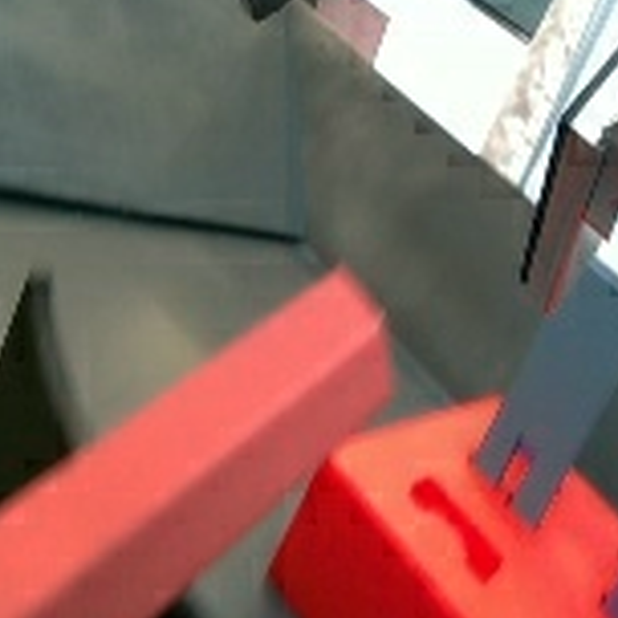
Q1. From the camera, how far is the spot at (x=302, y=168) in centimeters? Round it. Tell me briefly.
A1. Estimated at 63 cm.

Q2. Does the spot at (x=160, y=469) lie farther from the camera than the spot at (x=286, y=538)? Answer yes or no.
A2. No.

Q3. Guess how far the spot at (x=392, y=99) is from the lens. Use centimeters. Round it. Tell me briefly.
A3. 61 cm, roughly.

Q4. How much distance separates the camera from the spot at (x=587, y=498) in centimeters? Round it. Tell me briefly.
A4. About 40 cm.

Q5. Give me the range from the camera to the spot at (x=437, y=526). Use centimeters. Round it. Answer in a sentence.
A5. Its depth is about 26 cm.

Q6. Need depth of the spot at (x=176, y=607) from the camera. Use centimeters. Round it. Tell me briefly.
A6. 15 cm from the camera.

